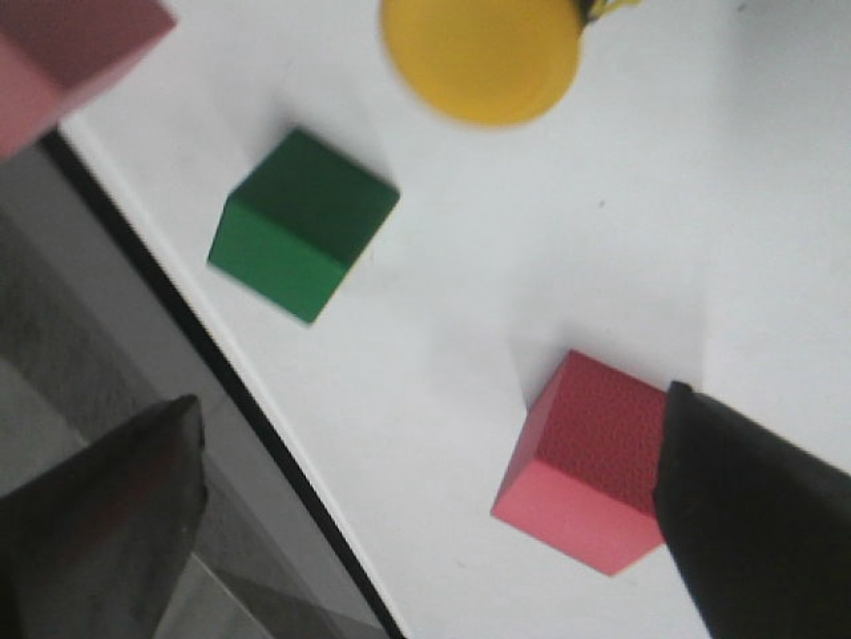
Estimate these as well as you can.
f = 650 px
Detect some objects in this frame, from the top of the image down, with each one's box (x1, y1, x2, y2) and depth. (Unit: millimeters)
1. pink block: [0, 0, 174, 158]; 195 mm
2. yellow cup: [382, 0, 636, 125]; 115 mm
3. green block: [209, 129, 399, 322]; 221 mm
4. pink block: [492, 351, 666, 575]; 240 mm

